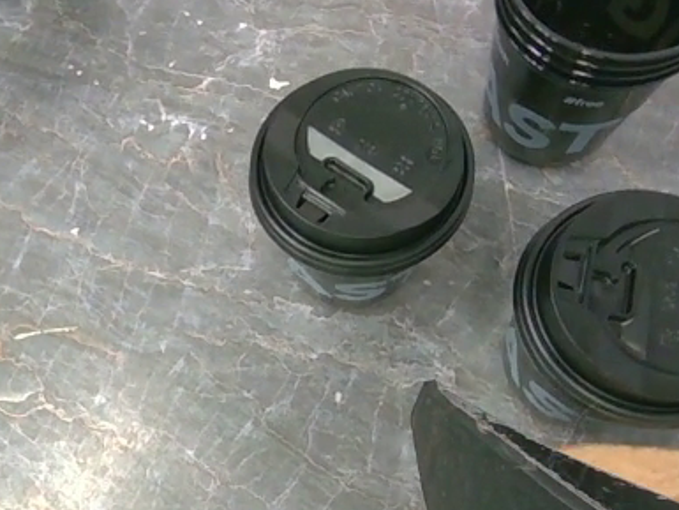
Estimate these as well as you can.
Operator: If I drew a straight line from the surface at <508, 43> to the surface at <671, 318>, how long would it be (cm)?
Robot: A straight line from the surface at <508, 43> to the surface at <671, 318> would be 13.4 cm long.
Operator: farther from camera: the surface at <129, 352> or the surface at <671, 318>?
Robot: Between the surface at <129, 352> and the surface at <671, 318>, the greater distance from the camera belongs to the surface at <129, 352>.
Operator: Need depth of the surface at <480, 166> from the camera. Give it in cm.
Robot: The estimated depth of the surface at <480, 166> from the camera is 42.7 cm.
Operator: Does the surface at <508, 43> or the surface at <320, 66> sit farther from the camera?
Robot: Depth comparison of the surface at <508, 43> and the surface at <320, 66>: the farther is the surface at <320, 66>.
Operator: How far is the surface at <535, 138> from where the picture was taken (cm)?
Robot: From the lens, the surface at <535, 138> is about 39.3 cm away.
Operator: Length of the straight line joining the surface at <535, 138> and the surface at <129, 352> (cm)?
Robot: The estimated distance from the surface at <129, 352> to the surface at <535, 138> is 22.5 cm.
